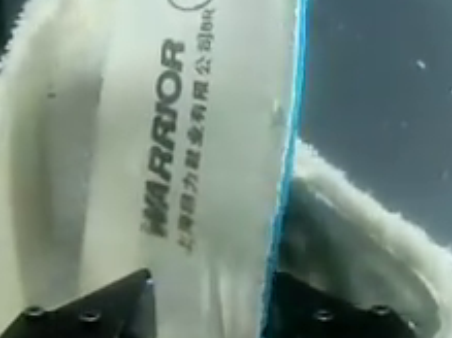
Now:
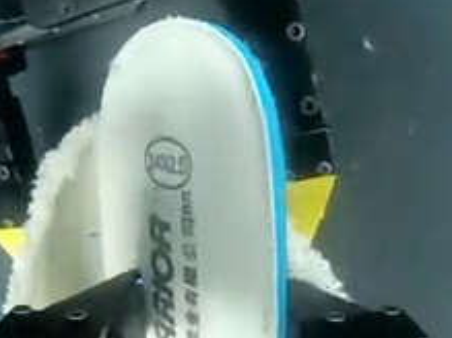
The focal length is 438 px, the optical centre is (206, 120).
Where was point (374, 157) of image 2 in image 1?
[316, 50]
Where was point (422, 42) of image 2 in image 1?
out of view
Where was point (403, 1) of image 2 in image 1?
out of view
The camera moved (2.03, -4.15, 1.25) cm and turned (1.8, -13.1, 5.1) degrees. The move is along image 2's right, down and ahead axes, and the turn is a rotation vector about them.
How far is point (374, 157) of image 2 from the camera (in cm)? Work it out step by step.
In image 1: (316, 50)
Lens distortion: too large to triangulate
Depth by eye ≈ 14.5 cm
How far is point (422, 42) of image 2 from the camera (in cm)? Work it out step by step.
In image 1: out of view, so can't triangulate
Depth by eye ≈ 15.0 cm
